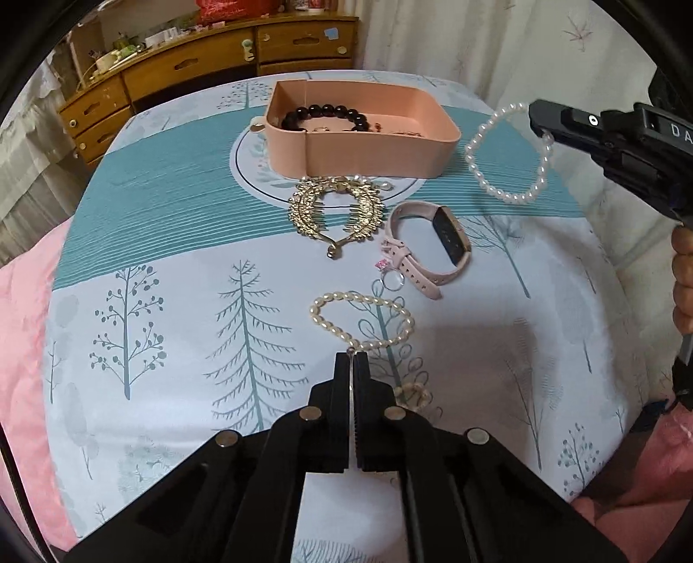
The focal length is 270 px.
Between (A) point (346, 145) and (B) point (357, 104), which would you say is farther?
(B) point (357, 104)

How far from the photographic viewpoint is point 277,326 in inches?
6.26

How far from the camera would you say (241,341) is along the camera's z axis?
0.153 meters

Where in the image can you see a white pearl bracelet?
(507, 191)

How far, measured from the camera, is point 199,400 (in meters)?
0.135

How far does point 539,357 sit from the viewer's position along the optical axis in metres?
0.161

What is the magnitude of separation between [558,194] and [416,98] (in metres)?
0.229

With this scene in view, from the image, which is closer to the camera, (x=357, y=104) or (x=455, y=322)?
(x=455, y=322)

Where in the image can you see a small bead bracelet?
(416, 396)

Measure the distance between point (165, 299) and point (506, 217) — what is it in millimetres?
302

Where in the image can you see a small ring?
[392, 277]

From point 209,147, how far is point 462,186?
26.9 cm

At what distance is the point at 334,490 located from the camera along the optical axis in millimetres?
121

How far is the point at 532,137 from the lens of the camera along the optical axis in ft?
0.982

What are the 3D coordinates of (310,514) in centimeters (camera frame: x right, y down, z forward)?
(-2.0, 12.7, 11.3)

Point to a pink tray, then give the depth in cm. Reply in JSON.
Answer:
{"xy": [381, 156], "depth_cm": 20.0}

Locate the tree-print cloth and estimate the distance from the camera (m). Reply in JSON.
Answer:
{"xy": [173, 325], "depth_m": 0.153}

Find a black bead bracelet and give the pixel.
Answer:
(329, 111)

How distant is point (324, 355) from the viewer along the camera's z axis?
15.4 cm

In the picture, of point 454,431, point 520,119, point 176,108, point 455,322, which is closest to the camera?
point 454,431

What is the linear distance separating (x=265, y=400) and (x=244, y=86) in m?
0.440

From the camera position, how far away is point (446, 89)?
0.354 meters

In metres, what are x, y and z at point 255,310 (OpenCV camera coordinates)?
(-0.056, 0.011, 0.162)
